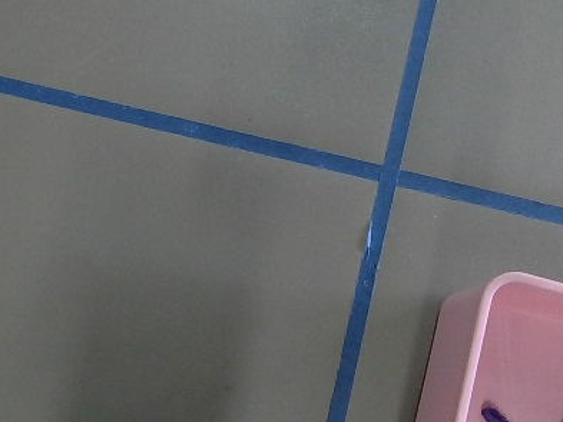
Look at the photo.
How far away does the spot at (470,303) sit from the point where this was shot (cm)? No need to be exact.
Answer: 31cm.
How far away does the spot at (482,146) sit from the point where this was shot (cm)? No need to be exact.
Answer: 39cm.
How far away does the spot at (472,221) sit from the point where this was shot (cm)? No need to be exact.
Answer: 39cm.
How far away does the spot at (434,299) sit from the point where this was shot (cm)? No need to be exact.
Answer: 39cm.
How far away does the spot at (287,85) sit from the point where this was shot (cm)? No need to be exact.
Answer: 40cm.
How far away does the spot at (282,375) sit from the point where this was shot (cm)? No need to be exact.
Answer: 38cm.
